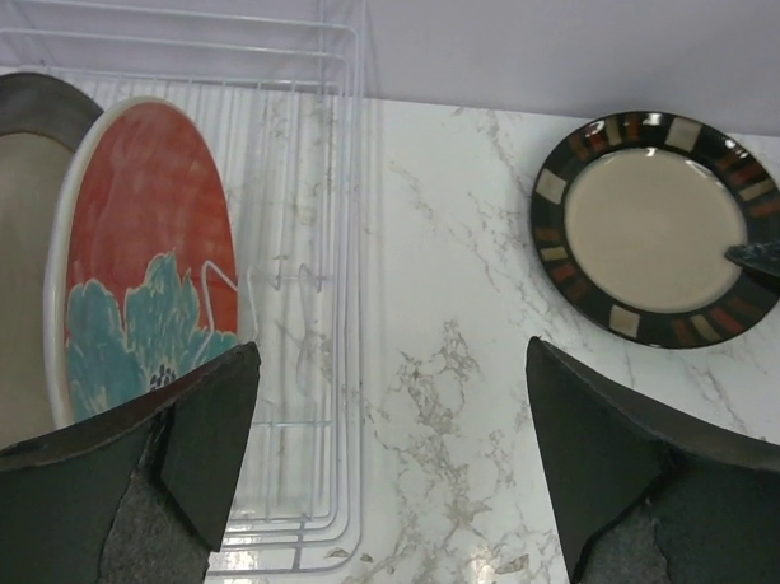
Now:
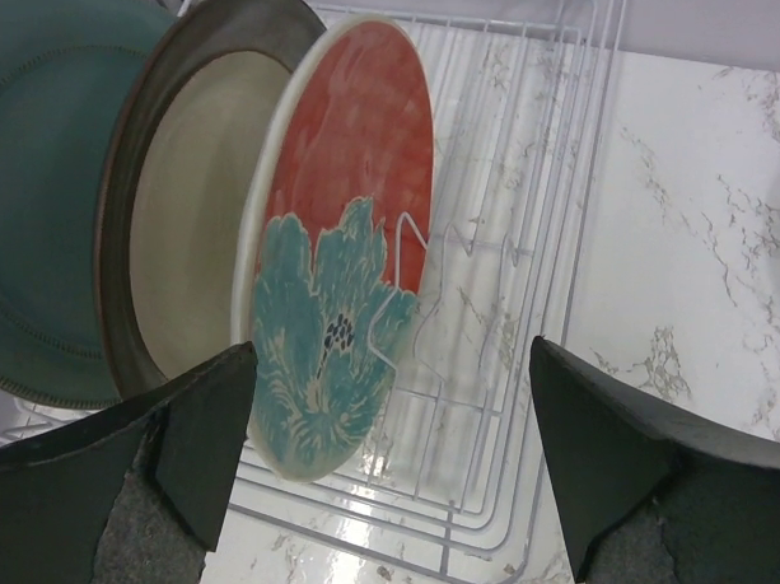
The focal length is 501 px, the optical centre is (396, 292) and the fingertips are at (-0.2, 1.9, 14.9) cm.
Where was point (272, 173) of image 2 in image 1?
[68, 245]
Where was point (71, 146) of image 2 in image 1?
out of view
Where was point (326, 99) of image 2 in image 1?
[110, 173]
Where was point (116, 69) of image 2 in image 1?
out of view
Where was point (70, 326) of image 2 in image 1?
out of view
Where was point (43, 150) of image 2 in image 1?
out of view
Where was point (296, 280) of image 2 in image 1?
[109, 340]
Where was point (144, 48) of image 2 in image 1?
out of view
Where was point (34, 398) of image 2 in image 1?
out of view
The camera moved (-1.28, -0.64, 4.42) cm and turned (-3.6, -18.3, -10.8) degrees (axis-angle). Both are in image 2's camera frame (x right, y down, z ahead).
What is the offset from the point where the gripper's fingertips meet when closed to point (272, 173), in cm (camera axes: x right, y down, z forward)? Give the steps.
Same point in image 1: (68, 245)
Lens distortion: small
Corrected for the turn = (68, 245) rotated by (3.6, 18.3, 10.8) degrees = (275, 182)
Parallax in y = 182 - 173 = 9 px, too small to triangulate
Depth ≈ 15.3 cm
Right of the camera = (x - centre x) · depth / focal length = (272 - 396) · 15.3 / 501 = -3.8 cm
Down from the camera = (y - centre y) · depth / focal length = (173 - 292) · 15.3 / 501 = -3.6 cm
From the fingertips = (right, down, depth) - fingertips = (-3.8, -3.6, 15.3) - (-0.2, 1.9, 14.9) = (-3.6, -5.5, 0.4) cm
Would closing now pinch that exact spot? no
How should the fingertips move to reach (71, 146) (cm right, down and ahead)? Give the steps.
Same point in image 1: out of view, so can't triangulate
Depth ≈ 24.8 cm
Right of the camera ≈ -16.3 cm
Down from the camera ≈ -7.3 cm
From the fingertips = (right, down, depth) - fingertips = (-16.3, -7.3, 24.8) - (-0.2, 1.9, 14.9) = (-16.1, -9.2, 9.9) cm
Would closing now pinch that exact spot? no
